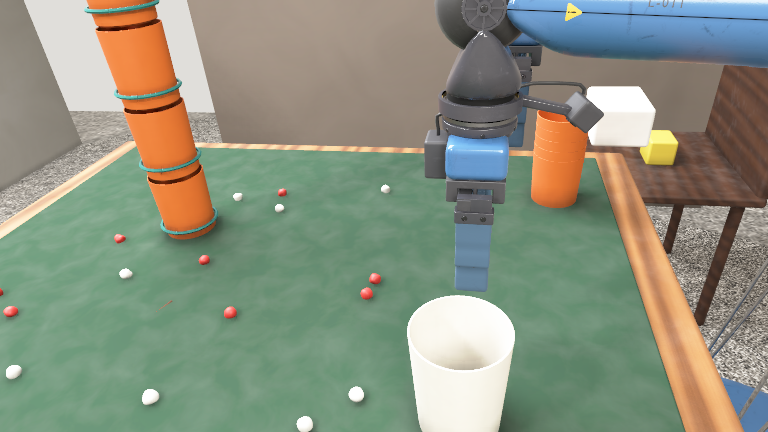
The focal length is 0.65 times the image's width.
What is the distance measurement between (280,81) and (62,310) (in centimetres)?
173.7

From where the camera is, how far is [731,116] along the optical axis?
5.129ft

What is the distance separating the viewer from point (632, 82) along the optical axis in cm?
202.6

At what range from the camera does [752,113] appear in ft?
4.712

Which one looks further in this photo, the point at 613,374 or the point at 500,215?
the point at 500,215

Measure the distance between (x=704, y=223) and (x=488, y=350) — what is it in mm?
2020

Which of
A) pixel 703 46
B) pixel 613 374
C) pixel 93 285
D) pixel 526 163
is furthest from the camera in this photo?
pixel 526 163

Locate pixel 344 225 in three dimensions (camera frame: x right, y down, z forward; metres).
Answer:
(-0.072, 0.017, 0.920)

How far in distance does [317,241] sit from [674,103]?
179.4cm

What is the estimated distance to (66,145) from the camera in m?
3.273

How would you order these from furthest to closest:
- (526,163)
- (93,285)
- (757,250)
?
1. (757,250)
2. (526,163)
3. (93,285)

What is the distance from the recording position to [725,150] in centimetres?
159.2

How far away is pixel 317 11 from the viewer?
2.130m

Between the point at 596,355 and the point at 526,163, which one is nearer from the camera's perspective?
the point at 596,355

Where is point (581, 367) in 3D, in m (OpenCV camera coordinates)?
(0.239, 0.183, 0.614)

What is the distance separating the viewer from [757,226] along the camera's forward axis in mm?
2102

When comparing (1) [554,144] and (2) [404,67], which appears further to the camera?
(2) [404,67]

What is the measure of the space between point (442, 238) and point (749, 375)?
1222 millimetres

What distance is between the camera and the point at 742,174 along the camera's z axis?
4.840ft

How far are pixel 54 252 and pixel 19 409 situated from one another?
14.49 inches

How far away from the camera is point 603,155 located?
1108 millimetres

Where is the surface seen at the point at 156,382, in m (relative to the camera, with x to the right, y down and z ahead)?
(-0.285, 0.209, 0.637)

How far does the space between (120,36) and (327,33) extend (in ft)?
5.054
